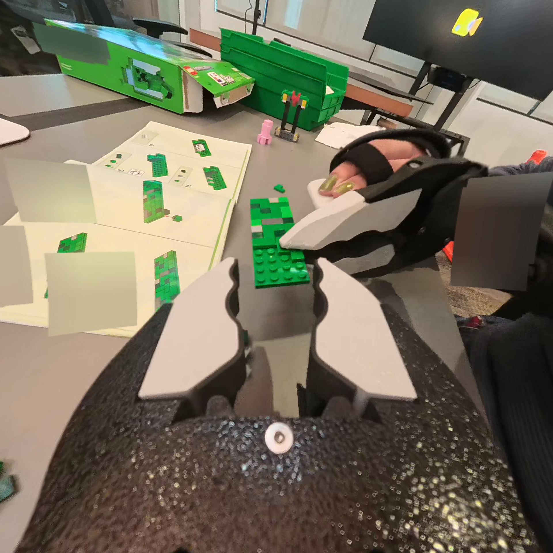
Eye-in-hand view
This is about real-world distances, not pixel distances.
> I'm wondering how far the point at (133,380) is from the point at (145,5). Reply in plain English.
Between the point at (145,5) and the point at (133,380), the distance is 4.73 meters.
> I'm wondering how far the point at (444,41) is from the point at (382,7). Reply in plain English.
Between the point at (382,7) and the point at (444,41), the distance is 0.59 meters.
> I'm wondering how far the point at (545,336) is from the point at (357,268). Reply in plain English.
Between the point at (357,268) and the point at (545,336), the distance is 0.18 meters.
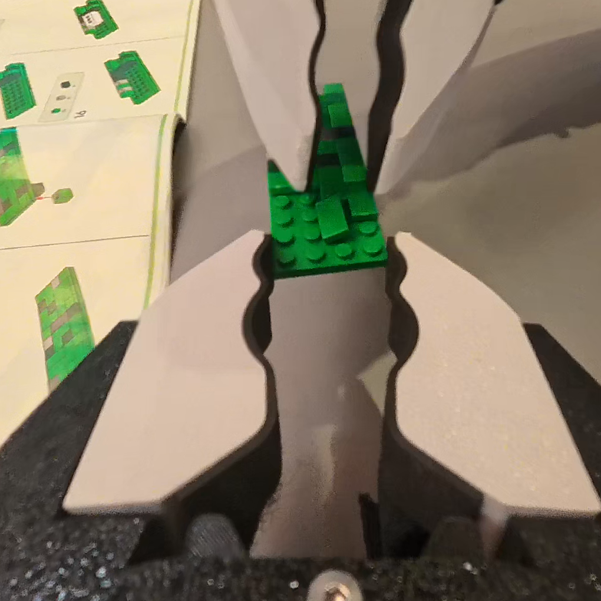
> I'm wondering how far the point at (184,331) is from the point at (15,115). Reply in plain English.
Between the point at (15,115) and the point at (184,331), the distance is 0.28 meters.
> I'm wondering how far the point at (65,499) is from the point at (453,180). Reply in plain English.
Between the point at (453,180) and the point at (65,499), the distance is 0.22 meters.
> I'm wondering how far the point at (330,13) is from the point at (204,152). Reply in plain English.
Between the point at (204,152) and the point at (330,13), the distance is 0.17 meters.
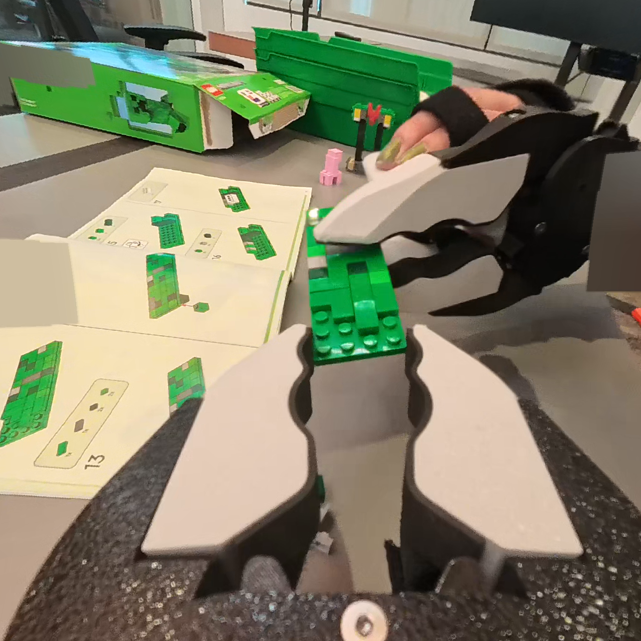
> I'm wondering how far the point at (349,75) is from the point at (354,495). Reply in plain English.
Between the point at (354,495) and the point at (349,75), the distance is 0.64 meters.
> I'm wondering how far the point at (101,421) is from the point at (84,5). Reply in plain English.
Between the point at (84,5) and the point at (101,421), the distance is 4.51 meters.
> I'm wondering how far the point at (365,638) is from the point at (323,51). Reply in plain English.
Between the point at (323,51) and the point at (365,638), the distance is 0.73 meters.
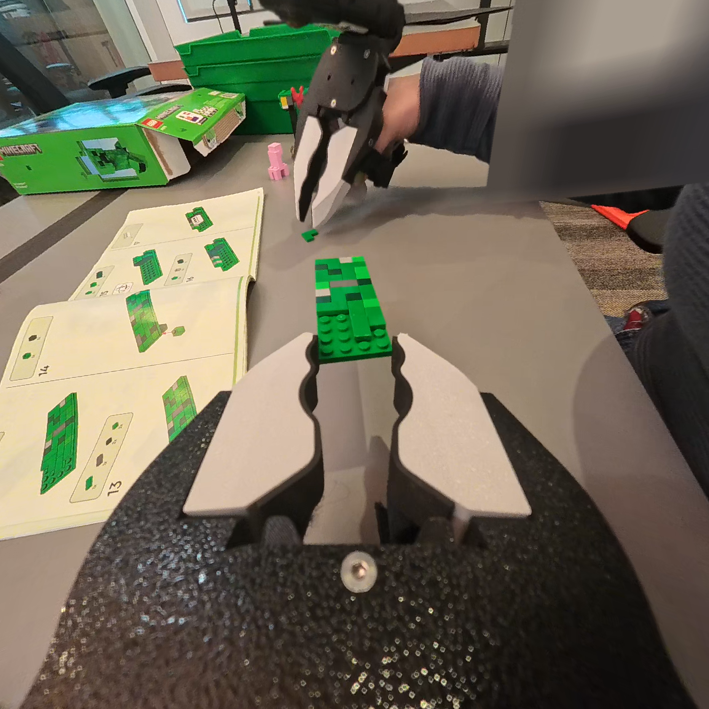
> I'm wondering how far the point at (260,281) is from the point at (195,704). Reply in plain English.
Between the point at (195,704) and the point at (260,281), the distance is 0.28 meters.
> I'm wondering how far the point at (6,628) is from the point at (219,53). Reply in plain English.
Between the point at (219,53) and the point at (6,628), the distance is 0.73 meters.
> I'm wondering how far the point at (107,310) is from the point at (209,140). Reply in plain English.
Between the point at (209,140) and the point at (107,310), the distance is 0.34 meters.
